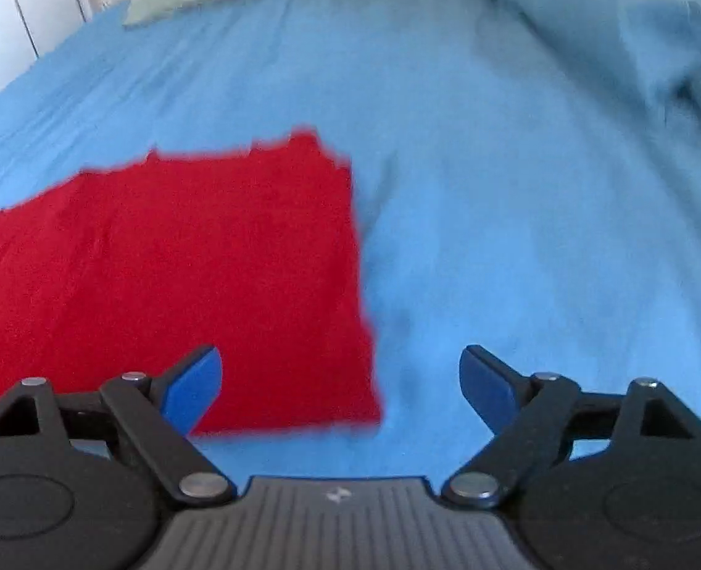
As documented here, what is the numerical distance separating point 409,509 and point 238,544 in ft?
0.077

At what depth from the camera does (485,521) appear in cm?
5.4

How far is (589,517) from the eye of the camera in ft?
0.166

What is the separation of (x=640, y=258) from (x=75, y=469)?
1.035 feet

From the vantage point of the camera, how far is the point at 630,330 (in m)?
0.226

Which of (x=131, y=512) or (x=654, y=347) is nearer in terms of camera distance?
(x=131, y=512)

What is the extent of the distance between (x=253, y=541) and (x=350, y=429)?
16.8 centimetres

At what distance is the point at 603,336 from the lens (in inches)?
8.96

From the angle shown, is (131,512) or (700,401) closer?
(131,512)

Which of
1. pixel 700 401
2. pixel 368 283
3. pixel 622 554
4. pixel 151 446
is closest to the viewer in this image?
pixel 622 554

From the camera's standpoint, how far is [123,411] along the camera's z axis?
7.7cm

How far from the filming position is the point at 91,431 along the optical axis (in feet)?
0.263

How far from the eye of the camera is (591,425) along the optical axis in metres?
0.083

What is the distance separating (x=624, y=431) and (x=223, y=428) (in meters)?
0.190

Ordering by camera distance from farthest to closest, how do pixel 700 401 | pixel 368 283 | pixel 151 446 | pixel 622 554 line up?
pixel 368 283 → pixel 700 401 → pixel 151 446 → pixel 622 554

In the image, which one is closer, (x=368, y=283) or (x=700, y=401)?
(x=700, y=401)

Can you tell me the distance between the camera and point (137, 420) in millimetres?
76

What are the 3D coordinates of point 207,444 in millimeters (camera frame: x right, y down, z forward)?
(-71, 80, 211)

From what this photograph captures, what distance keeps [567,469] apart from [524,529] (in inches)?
0.59

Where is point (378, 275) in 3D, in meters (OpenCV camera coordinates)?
(0.018, -0.006, 0.290)

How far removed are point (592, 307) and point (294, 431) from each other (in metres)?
0.181

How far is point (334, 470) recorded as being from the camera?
0.201 m

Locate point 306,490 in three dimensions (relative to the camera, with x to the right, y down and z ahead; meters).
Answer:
(-0.006, 0.029, 0.061)
